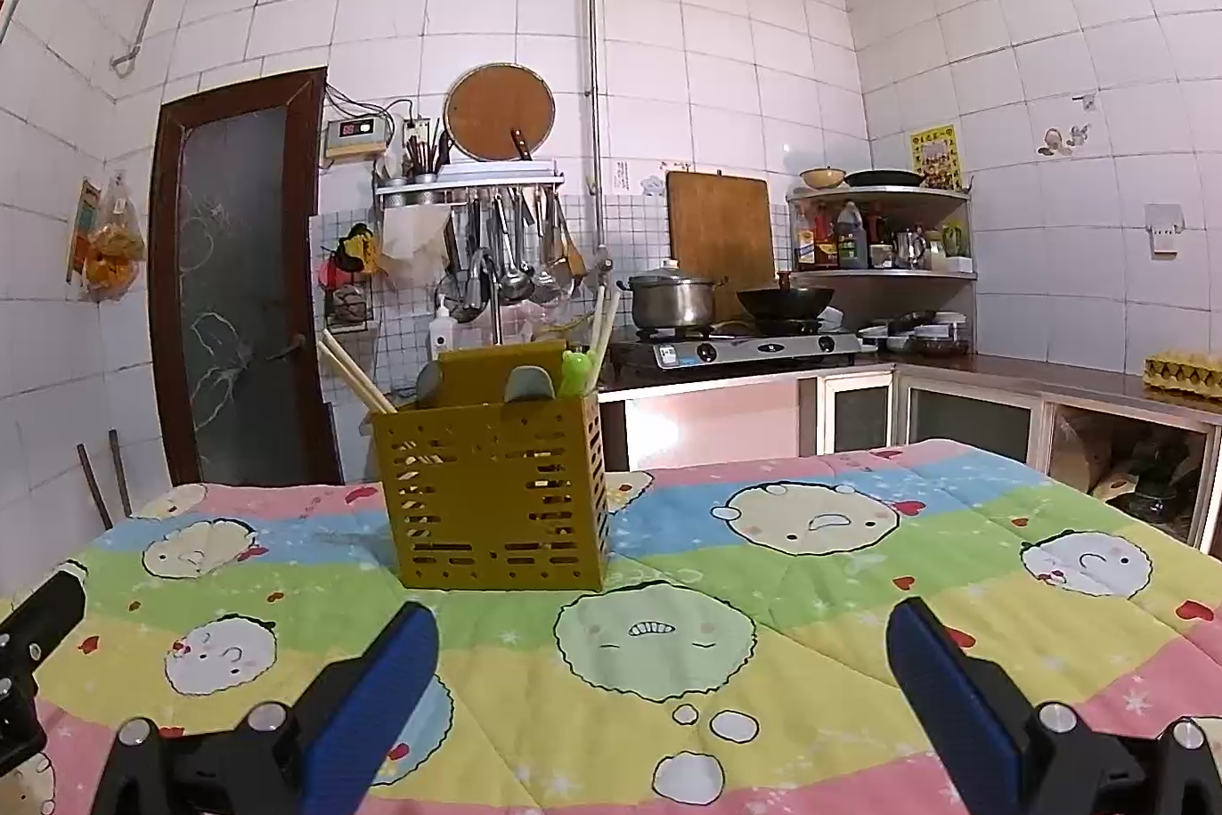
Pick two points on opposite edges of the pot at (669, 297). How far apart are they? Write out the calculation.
Physical size ≈ 23.3 cm
Edges: (632, 295), (714, 293)
Size in the image = √((714 − 632)² + (295 − 293)²) = 82 px
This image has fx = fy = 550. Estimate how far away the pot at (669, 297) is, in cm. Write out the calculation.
Depth = focal length × physical size / size in the image = 550 × 23.3 / 82 = 156.3 cm
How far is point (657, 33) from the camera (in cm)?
167.8
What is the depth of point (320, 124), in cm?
129.1
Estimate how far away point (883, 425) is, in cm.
166.8
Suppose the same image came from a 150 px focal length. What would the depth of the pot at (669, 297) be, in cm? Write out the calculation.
Depth = focal length × physical size / size in the image = 150 × 23.3 / 82 = 42.6 cm
